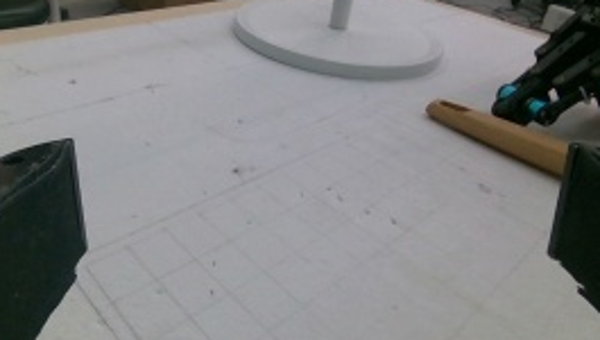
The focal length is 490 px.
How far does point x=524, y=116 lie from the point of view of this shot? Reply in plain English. It's about 35.5 cm away.
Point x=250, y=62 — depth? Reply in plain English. I'd estimate 41.7 cm.
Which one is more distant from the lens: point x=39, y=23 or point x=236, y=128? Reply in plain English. The more distant is point x=39, y=23.
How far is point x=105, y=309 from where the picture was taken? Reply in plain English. Approximately 18.6 cm.
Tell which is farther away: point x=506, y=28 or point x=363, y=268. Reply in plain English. That's point x=506, y=28.
